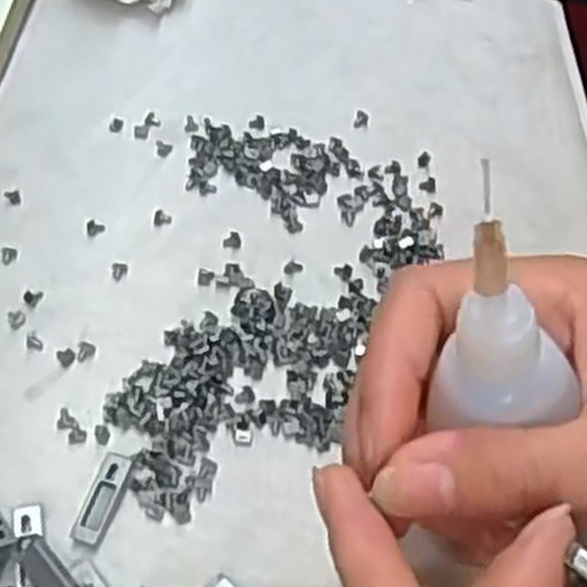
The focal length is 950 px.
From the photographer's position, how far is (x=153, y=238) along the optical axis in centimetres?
31.9

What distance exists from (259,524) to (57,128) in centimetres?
17.2

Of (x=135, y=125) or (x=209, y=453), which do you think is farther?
(x=135, y=125)

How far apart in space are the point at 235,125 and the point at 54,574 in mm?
173

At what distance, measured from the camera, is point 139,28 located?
0.39 meters

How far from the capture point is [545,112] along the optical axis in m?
0.35

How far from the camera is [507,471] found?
187 mm

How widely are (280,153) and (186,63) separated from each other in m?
0.07

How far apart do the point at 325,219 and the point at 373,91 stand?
0.07 metres

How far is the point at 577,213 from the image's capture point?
0.32m

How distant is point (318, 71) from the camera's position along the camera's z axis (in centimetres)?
36.6

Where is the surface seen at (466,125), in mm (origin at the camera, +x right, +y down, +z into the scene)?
(63, -61, 344)

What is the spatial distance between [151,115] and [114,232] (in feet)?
0.19

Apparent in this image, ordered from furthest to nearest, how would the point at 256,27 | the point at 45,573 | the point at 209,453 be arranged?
the point at 256,27 > the point at 209,453 > the point at 45,573

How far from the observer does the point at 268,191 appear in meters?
0.33

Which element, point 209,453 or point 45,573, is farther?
point 209,453

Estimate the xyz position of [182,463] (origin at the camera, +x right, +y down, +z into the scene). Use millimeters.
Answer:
(-31, 47, 268)

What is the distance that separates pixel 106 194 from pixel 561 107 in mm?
169

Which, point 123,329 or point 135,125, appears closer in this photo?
point 123,329

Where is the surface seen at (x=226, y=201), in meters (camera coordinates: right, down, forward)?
(-0.023, -0.032, 0.328)

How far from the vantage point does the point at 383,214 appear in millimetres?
321

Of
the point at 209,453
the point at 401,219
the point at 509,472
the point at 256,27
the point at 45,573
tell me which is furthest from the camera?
the point at 256,27

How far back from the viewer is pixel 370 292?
0.30 meters
